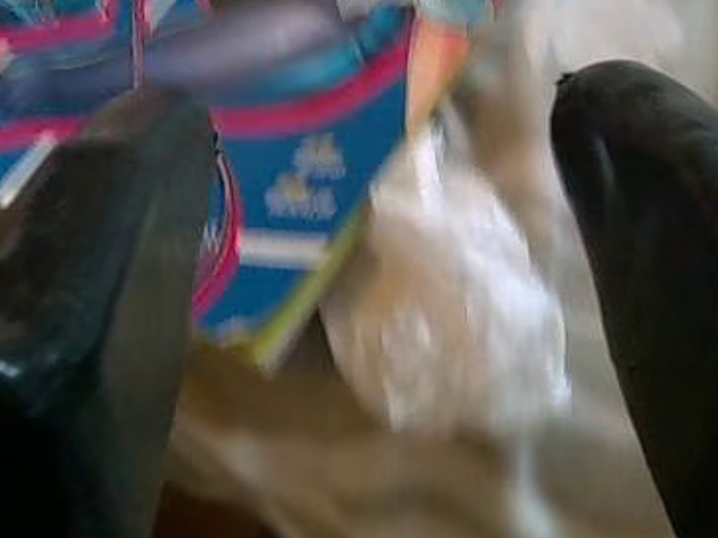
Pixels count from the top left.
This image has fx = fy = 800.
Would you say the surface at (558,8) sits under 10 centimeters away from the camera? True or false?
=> false
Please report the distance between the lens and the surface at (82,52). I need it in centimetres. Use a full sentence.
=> In camera coordinates, the surface at (82,52) has a depth of 18.4 centimeters.
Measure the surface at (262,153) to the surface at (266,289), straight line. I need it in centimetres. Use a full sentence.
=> The straight-line distance between the surface at (262,153) and the surface at (266,289) is 3.1 centimeters.
